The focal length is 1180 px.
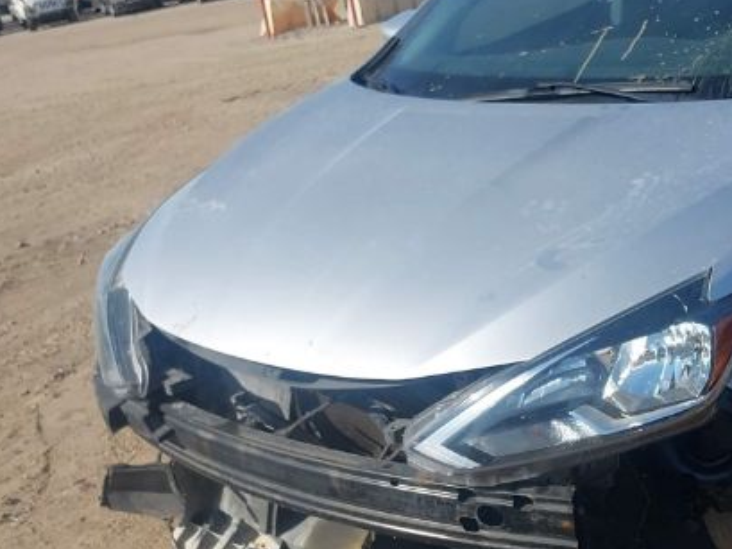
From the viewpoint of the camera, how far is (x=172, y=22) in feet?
102

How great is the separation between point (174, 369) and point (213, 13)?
2987 centimetres

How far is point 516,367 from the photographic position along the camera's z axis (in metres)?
2.23

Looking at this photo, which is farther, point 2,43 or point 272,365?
point 2,43

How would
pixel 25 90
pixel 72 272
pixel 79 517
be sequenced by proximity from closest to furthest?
pixel 79 517 → pixel 72 272 → pixel 25 90

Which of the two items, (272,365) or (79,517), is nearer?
(272,365)

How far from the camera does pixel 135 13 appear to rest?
1597 inches

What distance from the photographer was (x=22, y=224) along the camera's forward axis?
26.6ft

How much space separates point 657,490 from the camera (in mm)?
2327

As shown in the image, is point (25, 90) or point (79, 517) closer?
point (79, 517)

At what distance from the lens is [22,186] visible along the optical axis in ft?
31.5

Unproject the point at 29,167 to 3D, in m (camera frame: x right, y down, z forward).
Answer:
(-2.90, -0.92, 10.55)

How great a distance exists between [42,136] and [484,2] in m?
9.36

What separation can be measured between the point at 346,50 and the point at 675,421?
13833mm

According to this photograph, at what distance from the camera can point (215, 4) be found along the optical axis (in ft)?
119

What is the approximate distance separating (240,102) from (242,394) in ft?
32.2

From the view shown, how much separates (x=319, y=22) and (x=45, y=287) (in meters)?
14.9

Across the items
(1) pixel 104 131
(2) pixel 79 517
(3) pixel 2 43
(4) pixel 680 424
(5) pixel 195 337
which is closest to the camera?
(4) pixel 680 424

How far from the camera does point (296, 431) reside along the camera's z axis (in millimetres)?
2533

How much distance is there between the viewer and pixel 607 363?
7.26ft

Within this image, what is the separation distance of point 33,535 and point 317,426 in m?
1.60

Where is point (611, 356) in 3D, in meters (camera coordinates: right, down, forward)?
(0.47, 0.16, 2.21)

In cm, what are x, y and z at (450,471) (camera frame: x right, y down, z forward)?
(16, 37, 222)
